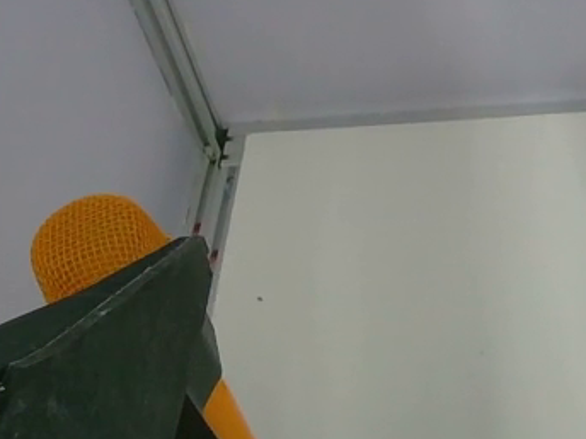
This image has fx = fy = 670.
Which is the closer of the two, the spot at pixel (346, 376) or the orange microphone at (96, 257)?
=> It's the orange microphone at (96, 257).
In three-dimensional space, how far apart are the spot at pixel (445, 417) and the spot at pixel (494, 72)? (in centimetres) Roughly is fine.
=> 39cm
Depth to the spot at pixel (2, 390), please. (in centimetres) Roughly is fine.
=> The spot at pixel (2, 390) sits about 8cm away.
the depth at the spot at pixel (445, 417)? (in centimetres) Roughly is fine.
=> The depth is 54cm.
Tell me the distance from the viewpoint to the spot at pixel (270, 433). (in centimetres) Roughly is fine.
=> Roughly 57cm.
